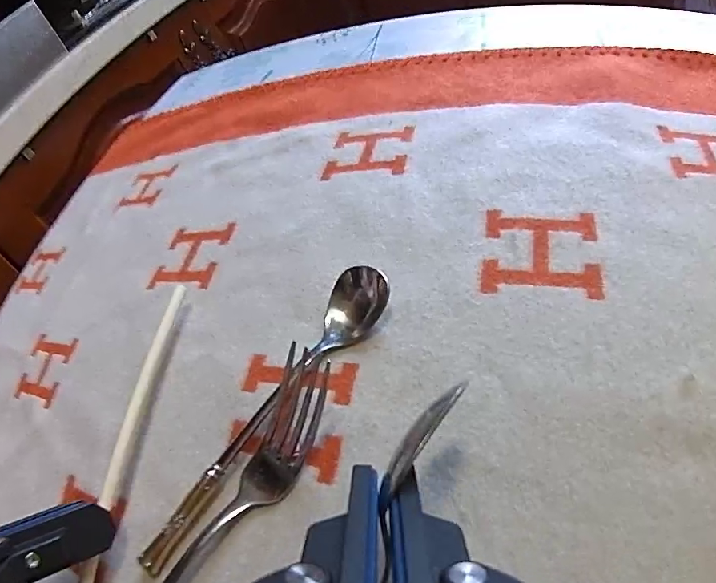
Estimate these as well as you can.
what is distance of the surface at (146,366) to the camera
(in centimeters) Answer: Around 20.8 centimeters
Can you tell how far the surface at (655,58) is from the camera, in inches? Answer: Around 9.7 inches
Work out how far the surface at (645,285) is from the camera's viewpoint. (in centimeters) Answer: Around 15.5 centimeters
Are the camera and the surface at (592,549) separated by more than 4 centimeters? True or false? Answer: True
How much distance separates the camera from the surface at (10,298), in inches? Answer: Around 12.5 inches
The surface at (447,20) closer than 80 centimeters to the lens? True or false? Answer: True
